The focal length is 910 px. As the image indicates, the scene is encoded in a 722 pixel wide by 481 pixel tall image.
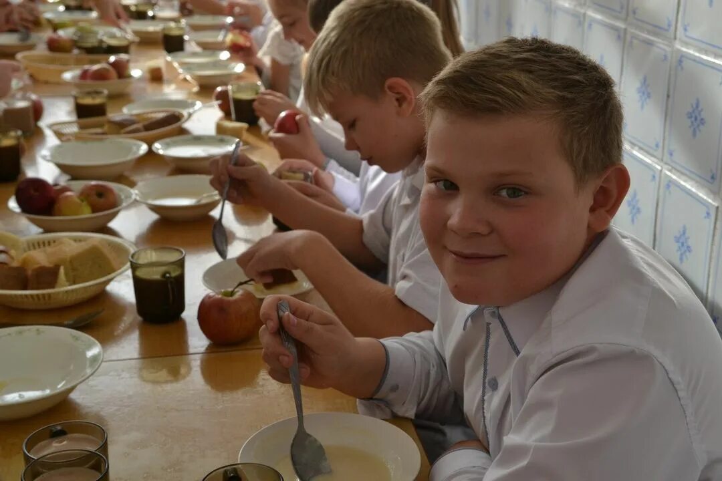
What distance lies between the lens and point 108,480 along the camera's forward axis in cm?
97

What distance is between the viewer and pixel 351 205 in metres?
2.31

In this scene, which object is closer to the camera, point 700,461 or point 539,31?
point 700,461

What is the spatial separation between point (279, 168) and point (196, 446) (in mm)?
1127

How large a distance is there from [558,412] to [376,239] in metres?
1.08

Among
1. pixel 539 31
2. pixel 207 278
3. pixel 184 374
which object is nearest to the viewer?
pixel 184 374

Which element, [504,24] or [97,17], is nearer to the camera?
[504,24]

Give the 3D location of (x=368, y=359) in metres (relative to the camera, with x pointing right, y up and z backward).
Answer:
(0.01, -0.16, -1.26)

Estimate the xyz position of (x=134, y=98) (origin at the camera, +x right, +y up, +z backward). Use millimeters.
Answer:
(-733, 459, -2953)

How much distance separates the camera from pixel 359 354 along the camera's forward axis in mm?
1242

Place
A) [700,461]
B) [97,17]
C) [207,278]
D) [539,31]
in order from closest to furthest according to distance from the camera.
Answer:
[700,461] → [207,278] → [539,31] → [97,17]

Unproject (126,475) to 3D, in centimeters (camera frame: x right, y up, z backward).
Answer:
(-27, -27, -107)

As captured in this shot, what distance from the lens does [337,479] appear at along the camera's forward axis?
3.55 ft

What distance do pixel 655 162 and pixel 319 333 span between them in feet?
2.76

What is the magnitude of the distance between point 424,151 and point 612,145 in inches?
25.6

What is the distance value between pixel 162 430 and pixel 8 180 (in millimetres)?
1275

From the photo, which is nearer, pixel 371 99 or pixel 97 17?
pixel 371 99

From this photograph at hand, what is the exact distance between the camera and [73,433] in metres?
1.03

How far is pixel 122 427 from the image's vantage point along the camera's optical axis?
117cm

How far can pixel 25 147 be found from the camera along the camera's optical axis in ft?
8.00

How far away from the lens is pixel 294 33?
9.32 ft

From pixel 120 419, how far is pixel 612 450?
644 millimetres

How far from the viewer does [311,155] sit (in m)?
2.41
